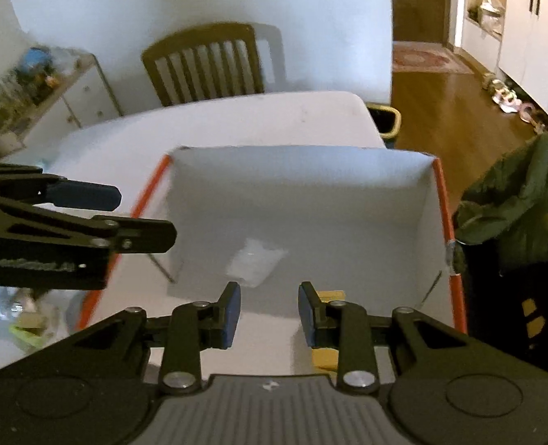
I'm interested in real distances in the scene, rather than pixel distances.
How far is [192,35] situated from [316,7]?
0.47 metres

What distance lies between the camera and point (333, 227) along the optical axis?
34.0cm

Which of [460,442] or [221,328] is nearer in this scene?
[460,442]

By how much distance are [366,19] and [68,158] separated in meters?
1.11

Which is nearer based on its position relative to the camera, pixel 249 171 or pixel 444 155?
pixel 249 171

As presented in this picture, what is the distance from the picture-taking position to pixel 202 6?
929mm

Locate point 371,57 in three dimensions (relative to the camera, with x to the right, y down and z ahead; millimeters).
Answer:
(407, -679, 1087)

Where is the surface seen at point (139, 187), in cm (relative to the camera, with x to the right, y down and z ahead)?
(-21.2, -5.5, 44.8)

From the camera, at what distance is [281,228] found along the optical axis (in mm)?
352

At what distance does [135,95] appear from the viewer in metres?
1.23

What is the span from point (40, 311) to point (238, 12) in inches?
44.62

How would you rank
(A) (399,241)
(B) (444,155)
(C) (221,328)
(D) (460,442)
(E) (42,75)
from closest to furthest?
(D) (460,442) → (C) (221,328) → (A) (399,241) → (E) (42,75) → (B) (444,155)

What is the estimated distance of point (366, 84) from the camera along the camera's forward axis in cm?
119.1

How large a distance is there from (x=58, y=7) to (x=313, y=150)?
1.40 metres

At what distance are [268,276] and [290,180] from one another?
0.332 feet

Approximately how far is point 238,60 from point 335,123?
757mm

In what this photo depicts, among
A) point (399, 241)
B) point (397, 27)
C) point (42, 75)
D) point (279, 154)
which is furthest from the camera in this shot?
point (397, 27)

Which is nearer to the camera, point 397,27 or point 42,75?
point 42,75

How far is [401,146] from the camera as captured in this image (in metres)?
1.53

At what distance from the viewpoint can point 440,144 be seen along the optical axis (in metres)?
1.49

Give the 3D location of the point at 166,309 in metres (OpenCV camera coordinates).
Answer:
(-0.116, 0.095, 0.309)

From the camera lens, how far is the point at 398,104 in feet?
5.78

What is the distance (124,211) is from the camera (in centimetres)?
41.9
